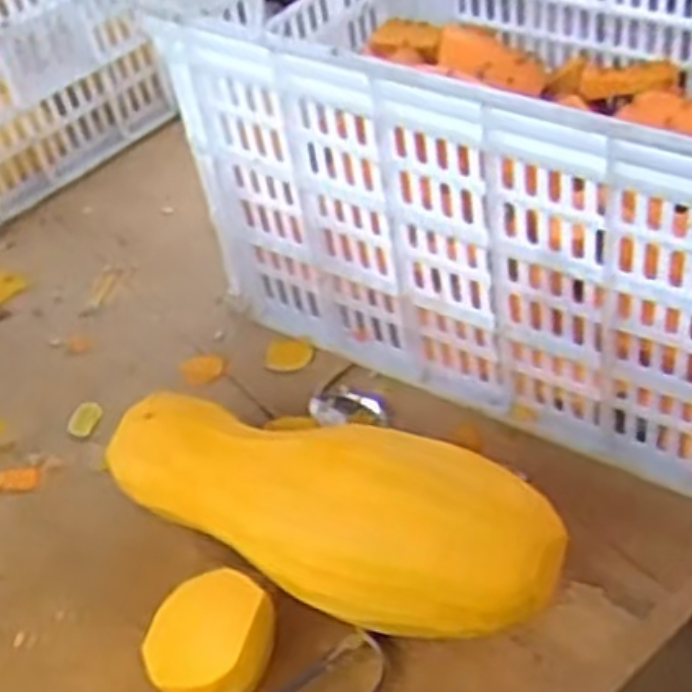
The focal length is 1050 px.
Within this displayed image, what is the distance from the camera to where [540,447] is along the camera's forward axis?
727mm

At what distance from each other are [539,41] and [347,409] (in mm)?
342

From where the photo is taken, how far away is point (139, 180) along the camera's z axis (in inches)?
39.46

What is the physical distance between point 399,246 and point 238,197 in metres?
0.142

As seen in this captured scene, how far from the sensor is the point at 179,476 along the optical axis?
68.3 cm

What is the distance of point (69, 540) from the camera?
750 millimetres

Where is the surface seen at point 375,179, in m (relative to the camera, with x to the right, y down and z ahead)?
(0.020, -0.108, 0.683)

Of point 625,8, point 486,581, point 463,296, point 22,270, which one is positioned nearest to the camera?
point 486,581

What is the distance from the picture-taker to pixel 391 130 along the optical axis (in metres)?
0.640

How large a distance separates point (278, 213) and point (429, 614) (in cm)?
32.1

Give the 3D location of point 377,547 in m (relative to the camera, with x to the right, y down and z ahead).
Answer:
(0.018, 0.112, 0.587)

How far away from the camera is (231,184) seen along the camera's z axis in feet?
2.539

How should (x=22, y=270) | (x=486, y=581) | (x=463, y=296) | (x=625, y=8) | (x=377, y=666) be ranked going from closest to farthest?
(x=486, y=581)
(x=377, y=666)
(x=463, y=296)
(x=625, y=8)
(x=22, y=270)

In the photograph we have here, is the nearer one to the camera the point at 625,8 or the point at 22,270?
the point at 625,8

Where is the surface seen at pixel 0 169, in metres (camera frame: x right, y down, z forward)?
(-0.303, -0.157, 0.969)

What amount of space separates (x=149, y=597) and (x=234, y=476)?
112 mm

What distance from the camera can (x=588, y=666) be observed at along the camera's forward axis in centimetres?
61.7

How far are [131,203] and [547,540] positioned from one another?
55.5cm

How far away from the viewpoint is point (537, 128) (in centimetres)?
56.4

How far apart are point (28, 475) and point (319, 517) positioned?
0.935ft

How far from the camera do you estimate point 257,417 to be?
0.810 m

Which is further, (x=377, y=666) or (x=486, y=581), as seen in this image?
(x=377, y=666)

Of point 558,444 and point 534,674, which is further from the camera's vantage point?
point 558,444
